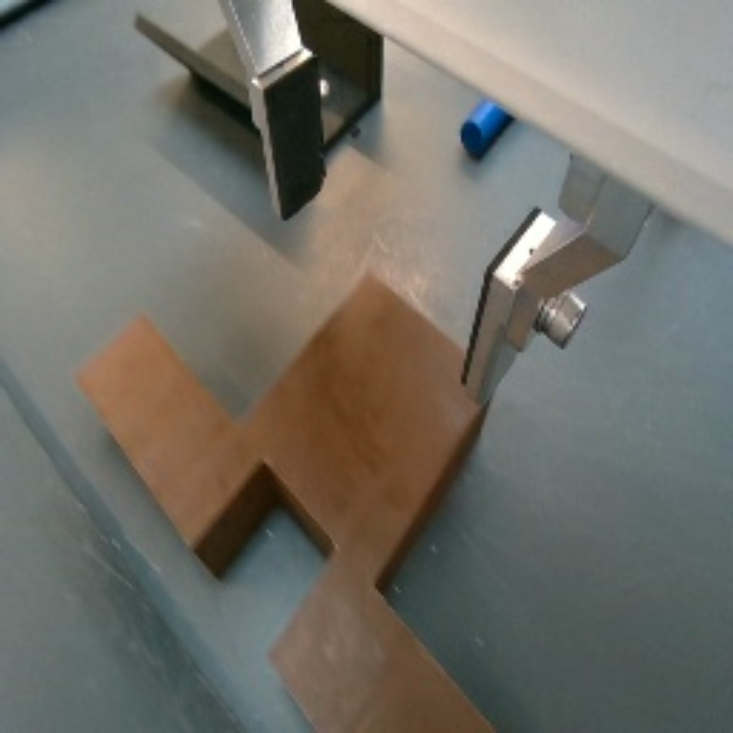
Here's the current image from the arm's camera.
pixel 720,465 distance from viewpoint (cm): 17
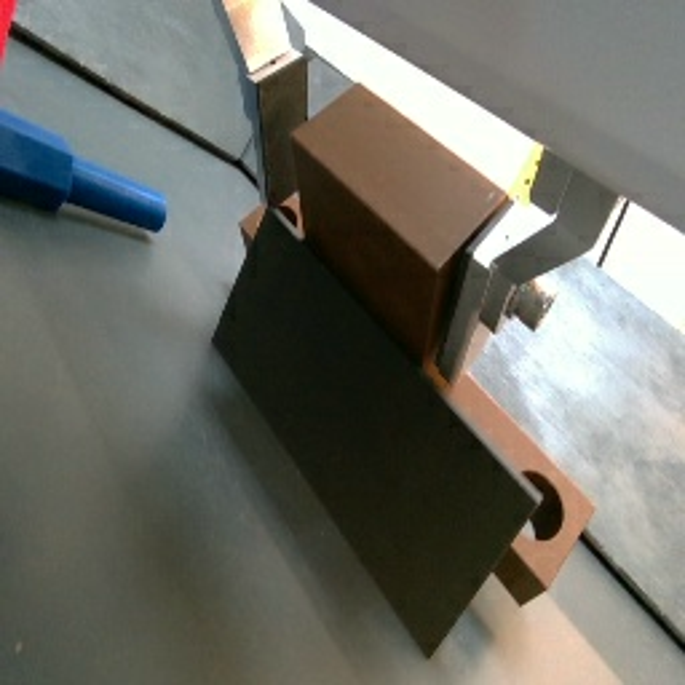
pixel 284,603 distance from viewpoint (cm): 10
